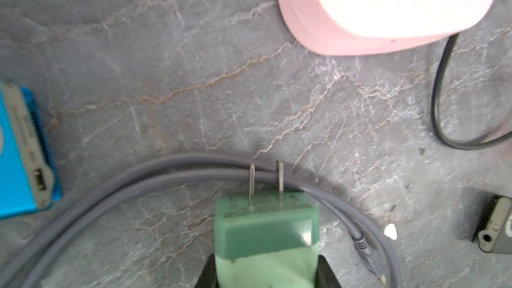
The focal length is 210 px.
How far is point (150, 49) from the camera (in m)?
0.08
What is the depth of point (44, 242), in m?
0.08
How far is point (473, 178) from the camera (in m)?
0.15
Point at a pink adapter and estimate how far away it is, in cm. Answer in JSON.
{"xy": [350, 10], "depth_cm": 7.0}
